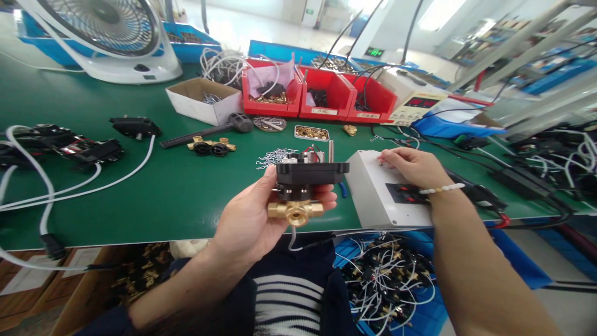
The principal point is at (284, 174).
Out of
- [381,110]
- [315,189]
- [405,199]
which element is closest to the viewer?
[315,189]

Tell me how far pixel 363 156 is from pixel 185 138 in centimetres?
39.3

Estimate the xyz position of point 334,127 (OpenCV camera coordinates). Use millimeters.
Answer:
(167, -208, 495)

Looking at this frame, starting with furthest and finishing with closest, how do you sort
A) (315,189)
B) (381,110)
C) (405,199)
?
(381,110)
(405,199)
(315,189)

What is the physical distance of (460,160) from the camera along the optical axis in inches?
19.35

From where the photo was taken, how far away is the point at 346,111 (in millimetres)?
463

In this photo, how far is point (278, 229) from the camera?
5.87 inches

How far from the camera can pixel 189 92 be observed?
1.306ft

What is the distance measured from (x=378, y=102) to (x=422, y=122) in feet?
0.63

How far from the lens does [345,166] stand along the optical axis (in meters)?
0.11

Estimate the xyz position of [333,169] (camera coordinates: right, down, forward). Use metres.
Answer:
(0.035, -0.004, 0.106)

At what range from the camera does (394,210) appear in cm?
23.6

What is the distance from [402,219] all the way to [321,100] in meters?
0.58

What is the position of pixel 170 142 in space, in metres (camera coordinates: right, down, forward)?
(-0.244, -0.088, 0.315)

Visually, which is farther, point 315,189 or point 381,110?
point 381,110

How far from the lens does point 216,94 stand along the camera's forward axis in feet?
1.42

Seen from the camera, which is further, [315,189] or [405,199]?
[405,199]

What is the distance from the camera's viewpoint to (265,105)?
41.2cm

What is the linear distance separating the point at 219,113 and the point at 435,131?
714mm

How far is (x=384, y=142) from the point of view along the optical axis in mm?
477

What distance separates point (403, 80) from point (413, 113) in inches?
5.46

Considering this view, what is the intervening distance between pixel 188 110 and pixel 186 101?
29 millimetres
